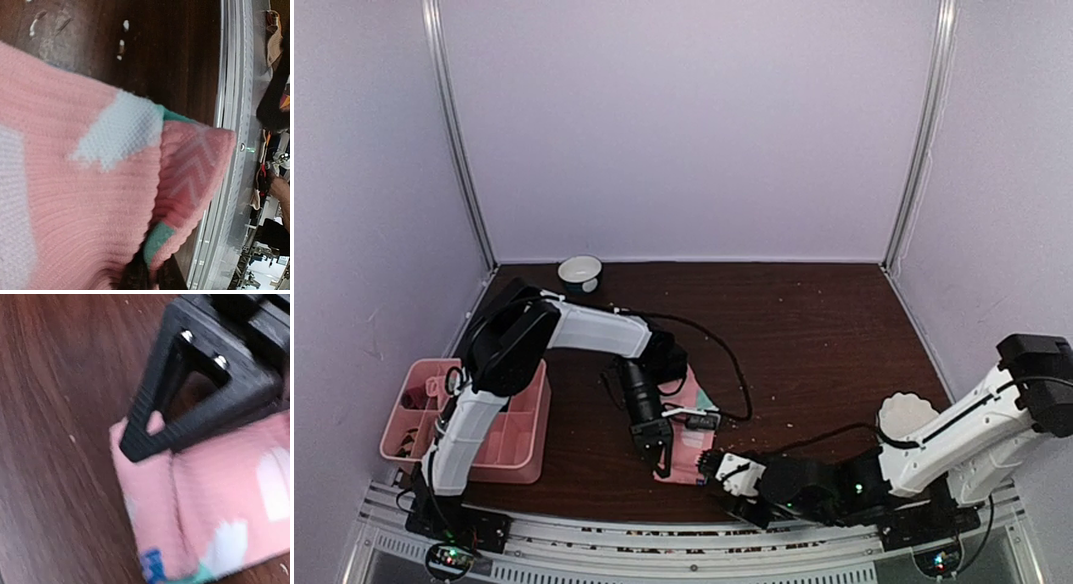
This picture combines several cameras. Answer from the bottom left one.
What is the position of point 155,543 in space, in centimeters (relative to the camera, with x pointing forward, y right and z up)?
(13.1, 0.4, -4.4)

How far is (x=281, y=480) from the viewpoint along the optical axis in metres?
0.167

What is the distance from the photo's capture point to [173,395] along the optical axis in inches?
6.73

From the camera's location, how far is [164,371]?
0.153 metres

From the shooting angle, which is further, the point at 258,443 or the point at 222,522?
the point at 258,443

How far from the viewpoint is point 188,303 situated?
0.142 m

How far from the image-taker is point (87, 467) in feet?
0.545

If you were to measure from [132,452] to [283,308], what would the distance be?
0.094 meters

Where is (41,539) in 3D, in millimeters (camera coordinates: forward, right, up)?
(141, -49, -47)

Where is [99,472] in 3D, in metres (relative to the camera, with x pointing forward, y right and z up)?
(0.166, -0.024, -0.017)

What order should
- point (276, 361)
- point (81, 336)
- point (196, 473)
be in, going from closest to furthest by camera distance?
1. point (276, 361)
2. point (196, 473)
3. point (81, 336)

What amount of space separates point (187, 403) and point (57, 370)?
8.6 centimetres

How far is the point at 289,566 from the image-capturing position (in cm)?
15.4

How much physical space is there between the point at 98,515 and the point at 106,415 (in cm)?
6.0

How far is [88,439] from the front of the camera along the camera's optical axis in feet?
0.574

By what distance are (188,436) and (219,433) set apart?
2.3 cm

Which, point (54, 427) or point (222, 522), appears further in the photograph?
point (54, 427)

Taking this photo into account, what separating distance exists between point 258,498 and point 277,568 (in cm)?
4.0

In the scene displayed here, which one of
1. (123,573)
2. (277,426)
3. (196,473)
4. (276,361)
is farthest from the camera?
(277,426)

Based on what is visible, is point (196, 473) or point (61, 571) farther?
point (196, 473)

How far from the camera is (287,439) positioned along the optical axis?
0.187m

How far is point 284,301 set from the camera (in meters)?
0.103

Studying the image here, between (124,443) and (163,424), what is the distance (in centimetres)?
2.1
